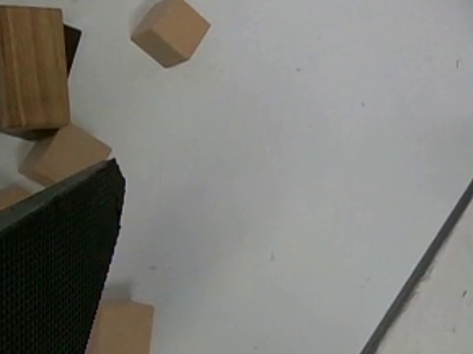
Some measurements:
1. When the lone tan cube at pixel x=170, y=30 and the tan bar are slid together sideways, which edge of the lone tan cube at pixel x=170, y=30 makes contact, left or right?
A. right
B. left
B. left
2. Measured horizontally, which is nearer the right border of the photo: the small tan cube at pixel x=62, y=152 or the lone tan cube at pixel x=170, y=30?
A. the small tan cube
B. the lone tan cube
B. the lone tan cube
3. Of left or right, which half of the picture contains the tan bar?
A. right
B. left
B. left
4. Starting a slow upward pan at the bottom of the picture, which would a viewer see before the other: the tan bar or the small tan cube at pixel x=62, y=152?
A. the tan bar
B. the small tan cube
B. the small tan cube
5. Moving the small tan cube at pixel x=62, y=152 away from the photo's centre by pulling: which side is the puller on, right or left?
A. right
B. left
B. left
